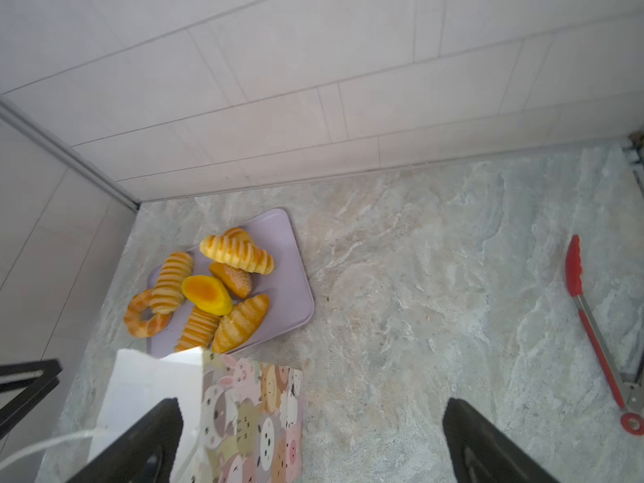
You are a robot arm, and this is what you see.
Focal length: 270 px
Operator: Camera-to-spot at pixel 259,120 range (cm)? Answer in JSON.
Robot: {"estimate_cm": 56.4}
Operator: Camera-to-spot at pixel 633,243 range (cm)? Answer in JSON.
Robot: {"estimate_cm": 44.2}
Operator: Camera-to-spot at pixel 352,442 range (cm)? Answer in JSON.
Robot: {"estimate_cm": 40.4}
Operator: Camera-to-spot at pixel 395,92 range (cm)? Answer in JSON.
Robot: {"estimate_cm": 50.0}
